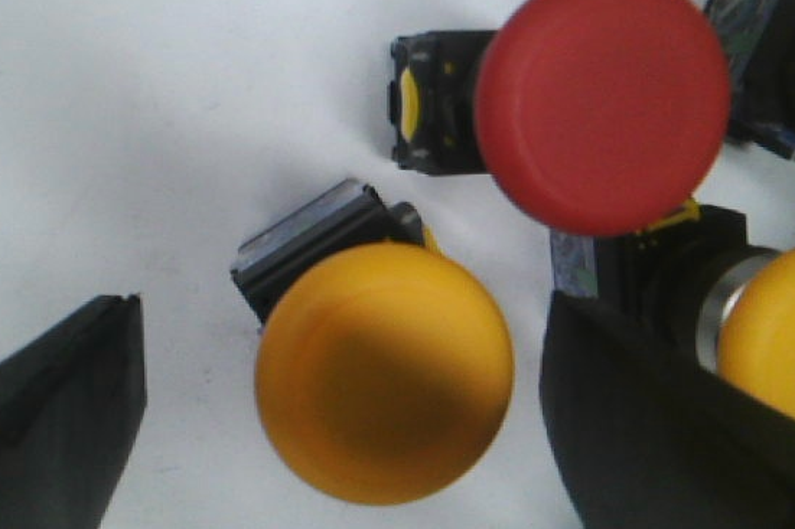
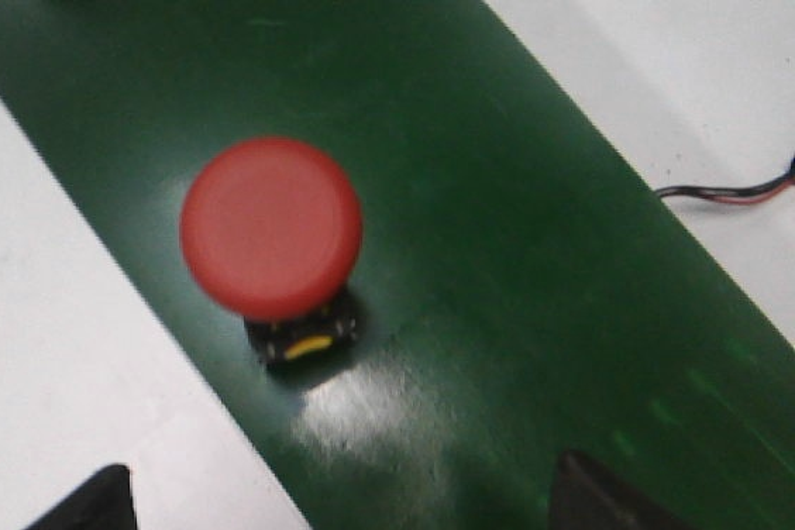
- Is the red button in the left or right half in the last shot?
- Left.
